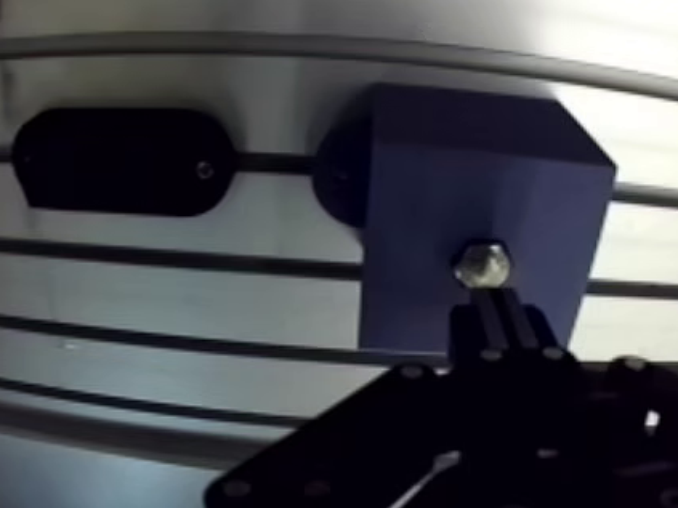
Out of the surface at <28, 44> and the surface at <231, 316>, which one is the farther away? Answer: the surface at <231, 316>
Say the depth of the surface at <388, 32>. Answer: 22.2 centimetres
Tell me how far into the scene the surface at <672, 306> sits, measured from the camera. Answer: 27.7 centimetres
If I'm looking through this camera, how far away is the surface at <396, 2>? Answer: 21.6 centimetres
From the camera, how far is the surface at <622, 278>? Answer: 27.0 centimetres
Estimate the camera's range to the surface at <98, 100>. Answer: 24.2 centimetres
